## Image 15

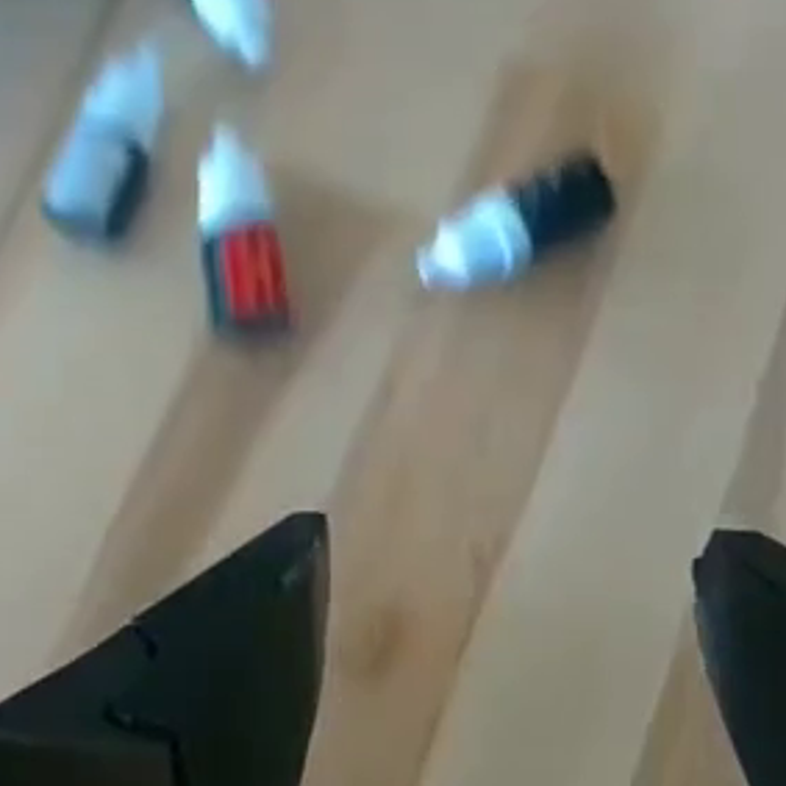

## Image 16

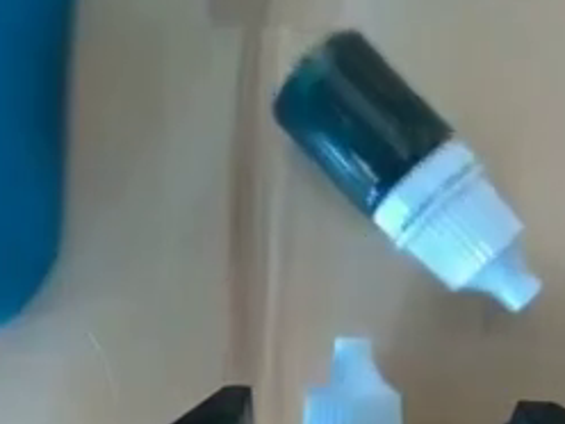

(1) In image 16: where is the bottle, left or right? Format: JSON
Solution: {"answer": "right"}
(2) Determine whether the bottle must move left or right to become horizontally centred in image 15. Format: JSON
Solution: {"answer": "left"}
